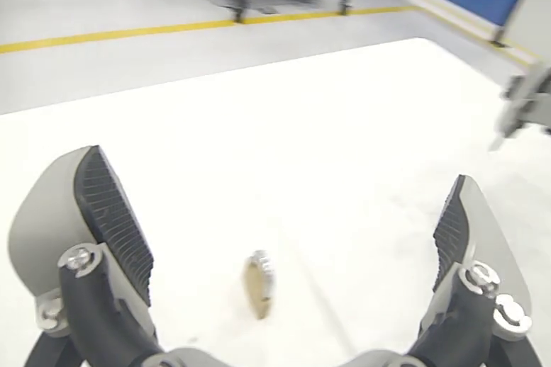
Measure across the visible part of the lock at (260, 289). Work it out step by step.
Physical size ≈ 5.4 cm
Endpoints: (252, 255), (267, 316)
Apparent size = sqrt((267 - 252)^2 + (316 - 255)^2) = 63 px
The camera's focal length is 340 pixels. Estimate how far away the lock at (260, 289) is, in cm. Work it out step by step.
Depth = focal length * physical size / apparent size = 340 * 5.4 / 63 = 29.1 cm
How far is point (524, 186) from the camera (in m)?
0.497
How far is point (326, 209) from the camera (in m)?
0.388
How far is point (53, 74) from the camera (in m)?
1.519
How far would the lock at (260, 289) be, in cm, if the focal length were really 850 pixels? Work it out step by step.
Depth = focal length * physical size / apparent size = 850 * 5.4 / 63 = 72.9 cm
